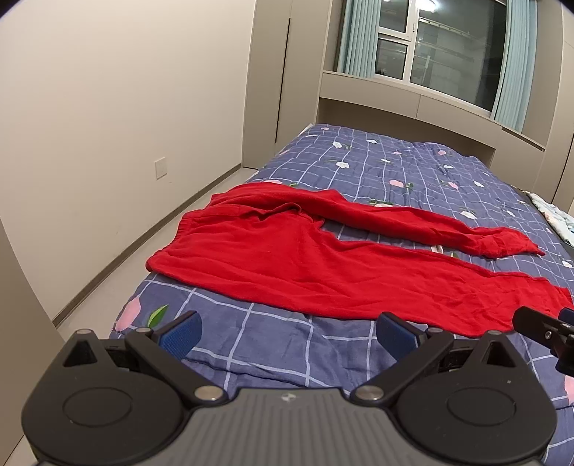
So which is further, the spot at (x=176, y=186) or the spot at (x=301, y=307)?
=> Looks like the spot at (x=176, y=186).
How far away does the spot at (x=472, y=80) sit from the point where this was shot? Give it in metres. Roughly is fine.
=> I'd estimate 1.9 m.
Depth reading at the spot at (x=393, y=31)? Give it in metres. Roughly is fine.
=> 1.8 m or so.
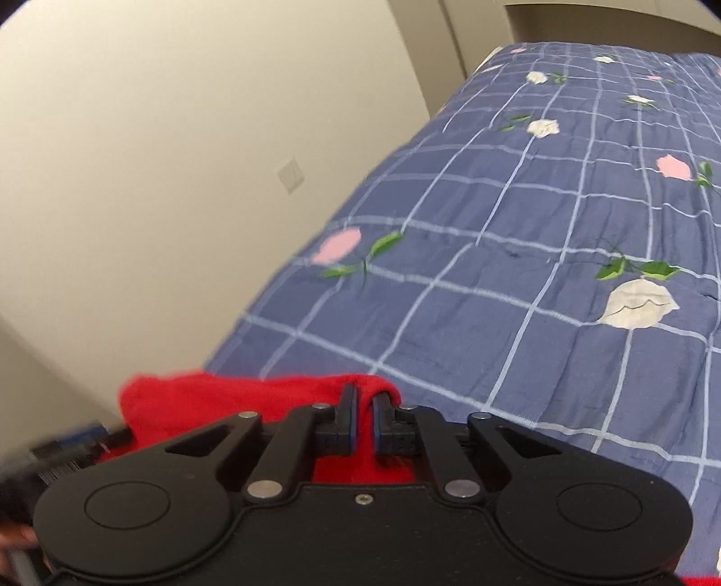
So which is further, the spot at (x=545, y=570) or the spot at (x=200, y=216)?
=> Looks like the spot at (x=200, y=216).
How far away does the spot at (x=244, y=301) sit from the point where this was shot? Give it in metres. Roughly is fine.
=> I'd estimate 1.1 m.
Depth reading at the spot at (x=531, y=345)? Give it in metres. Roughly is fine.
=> 0.2 m or so.
